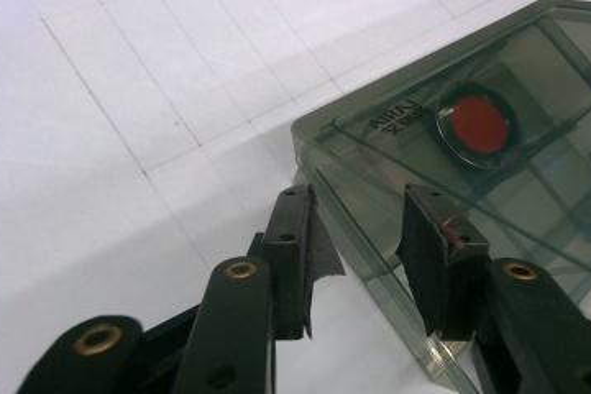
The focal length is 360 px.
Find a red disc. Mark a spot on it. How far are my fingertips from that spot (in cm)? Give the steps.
Where the fingertips would meet: at (353, 221), depth ~ 11.4 cm
Red disc: at (478, 122), depth ~ 22.4 cm
Forward = object depth - fingertip depth = 22.4 - 11.4 = 11.0 cm
Right of the fingertips ~ 8.8 cm
Down from the fingertips ~ -5.5 cm
Distance = sqrt(forward**2 + right**2 + down**2) = sqrt(11.0**2 + 8.8**2 + (-5.5)**2) = 15.1 cm
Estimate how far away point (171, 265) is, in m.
0.164
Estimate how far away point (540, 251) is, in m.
0.216
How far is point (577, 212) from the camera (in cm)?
23.2
